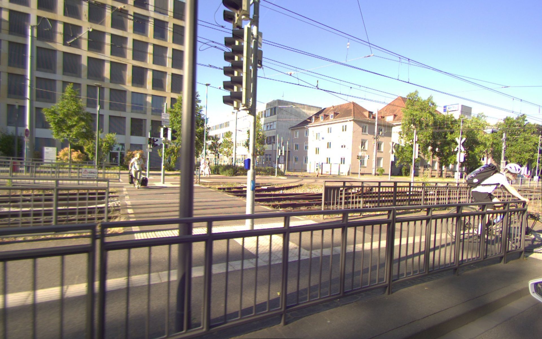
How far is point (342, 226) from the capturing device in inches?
254

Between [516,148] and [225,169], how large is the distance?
7735cm

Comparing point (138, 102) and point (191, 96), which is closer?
point (191, 96)

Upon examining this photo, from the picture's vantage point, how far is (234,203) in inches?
361

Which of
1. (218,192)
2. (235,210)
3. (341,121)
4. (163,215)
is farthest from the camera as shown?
(341,121)

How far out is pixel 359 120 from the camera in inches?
2047

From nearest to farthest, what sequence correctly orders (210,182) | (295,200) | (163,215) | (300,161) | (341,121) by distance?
(163,215), (295,200), (210,182), (341,121), (300,161)

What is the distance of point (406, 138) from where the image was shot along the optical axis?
51859mm

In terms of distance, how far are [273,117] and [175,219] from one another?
69.6 metres

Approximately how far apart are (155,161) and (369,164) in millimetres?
38583

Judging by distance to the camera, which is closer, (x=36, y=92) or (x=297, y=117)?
(x=36, y=92)

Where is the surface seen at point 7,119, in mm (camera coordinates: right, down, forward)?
(-32925, -6166, 34473)

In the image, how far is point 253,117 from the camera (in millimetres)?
5343

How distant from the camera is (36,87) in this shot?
35722 mm

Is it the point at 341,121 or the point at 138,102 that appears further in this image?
the point at 341,121

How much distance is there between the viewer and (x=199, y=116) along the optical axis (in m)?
28.5

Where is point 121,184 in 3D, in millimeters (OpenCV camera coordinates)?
(-7271, 606, 13337)

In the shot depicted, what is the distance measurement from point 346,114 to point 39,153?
155 ft

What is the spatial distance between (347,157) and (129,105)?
37.2 metres

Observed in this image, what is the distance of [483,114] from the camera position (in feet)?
208

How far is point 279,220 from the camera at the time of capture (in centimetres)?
680

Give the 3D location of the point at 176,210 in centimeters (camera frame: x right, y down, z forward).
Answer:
(-258, 101, 746)

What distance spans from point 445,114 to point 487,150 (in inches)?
1187
